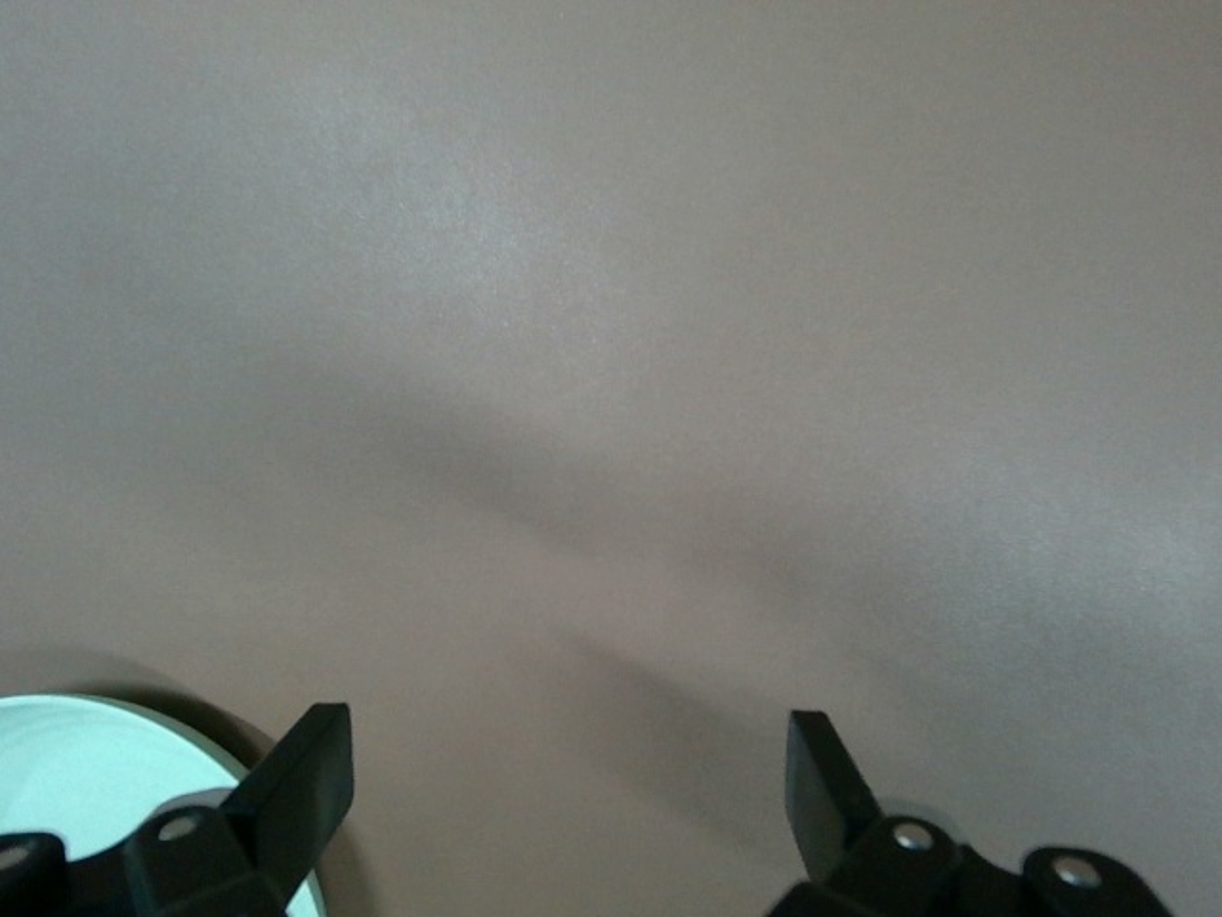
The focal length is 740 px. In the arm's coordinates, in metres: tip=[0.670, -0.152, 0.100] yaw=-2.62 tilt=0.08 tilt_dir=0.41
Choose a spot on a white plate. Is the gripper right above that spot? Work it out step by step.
White plate: at (90, 765)
Where the gripper would land: (610, 615)
Error right in the image ≈ -0.209 m
Error up in the image ≈ -0.063 m
Image right, in the arm's axes = (cos(yaw), sin(yaw)) = (cos(-2.62), sin(-2.62)) = (-0.867, -0.498)
Image up, in the arm's axes = (-sin(yaw), cos(yaw)) = (0.498, -0.867)
Move = error right × image right + error up × image up = -0.209 × (-0.867, -0.498) + (-0.063) × (0.498, -0.867) = (0.150, 0.159) m
New position = tip + move = (0.670, -0.152) + (0.150, 0.159) = (0.820, 0.007) m
Distance to move = √(0.150² + 0.159²) = 0.219 m
Lined up (within 0.02 m)? 0.219 ≥ 0.02, so no
